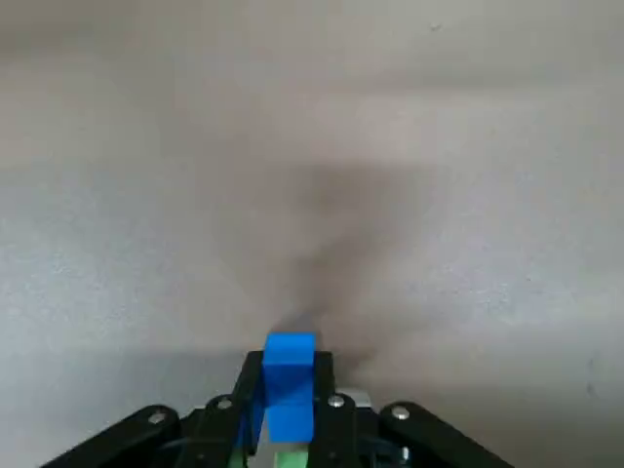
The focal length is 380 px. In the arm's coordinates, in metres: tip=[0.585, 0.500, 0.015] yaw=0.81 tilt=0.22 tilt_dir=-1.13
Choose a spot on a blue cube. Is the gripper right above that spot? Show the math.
Blue cube: pixel (290, 375)
Spot straight below the gripper: (292, 367)
Error right in the picture: about 0.003 m
Error up in the picture: about 0.013 m, ignoring height (the point only appears below the landing spot because of the viewpoint)
Picture right, in the arm's axes = (cos(yaw), sin(yaw)) = (cos(0.81), sin(0.81)) = (0.689, 0.724)
Picture up, in the arm's axes = (-sin(yaw), cos(yaw)) = (-0.724, 0.689)
Move = error right * picture right + error up * picture up = 0.003 * (0.689, 0.724) + 0.013 * (-0.724, 0.689) = (-0.007, 0.011) m
New position = tip + move = (0.585, 0.500) + (-0.007, 0.011) = (0.578, 0.511) m
Length of the move = sqrt((-0.007)^2 + 0.011^2) = 0.013 m
Lined up (within 0.02 m)? 0.013 < 0.02, so yes
